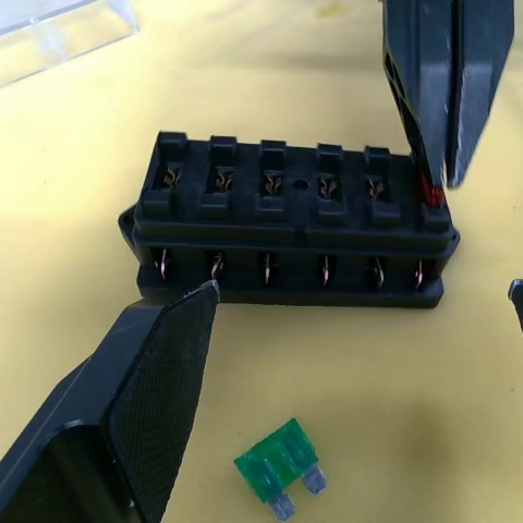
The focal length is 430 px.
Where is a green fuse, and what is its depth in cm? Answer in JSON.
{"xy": [279, 474], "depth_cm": 10.4}
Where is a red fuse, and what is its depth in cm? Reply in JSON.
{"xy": [430, 196], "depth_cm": 12.2}
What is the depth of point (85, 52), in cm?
21.5
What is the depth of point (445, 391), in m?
0.120
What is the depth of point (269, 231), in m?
0.122
